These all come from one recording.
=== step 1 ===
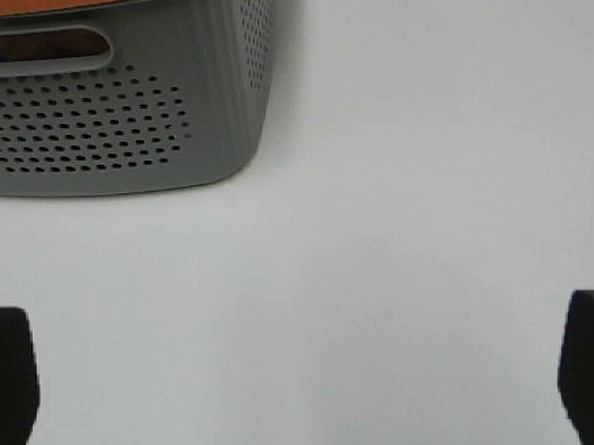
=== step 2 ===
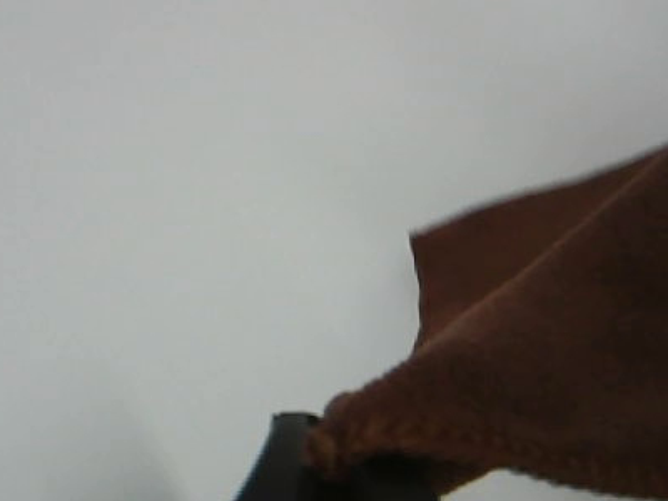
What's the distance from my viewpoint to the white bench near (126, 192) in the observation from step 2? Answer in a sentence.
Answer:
The camera is 57.6 cm from the white bench near (126, 192) in the observation from step 2.
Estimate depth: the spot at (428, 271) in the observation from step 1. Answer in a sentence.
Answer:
That's 41.8 cm.
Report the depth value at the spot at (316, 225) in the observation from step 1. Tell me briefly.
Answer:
About 44.6 cm.
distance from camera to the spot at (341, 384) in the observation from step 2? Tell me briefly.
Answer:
About 42.1 cm.
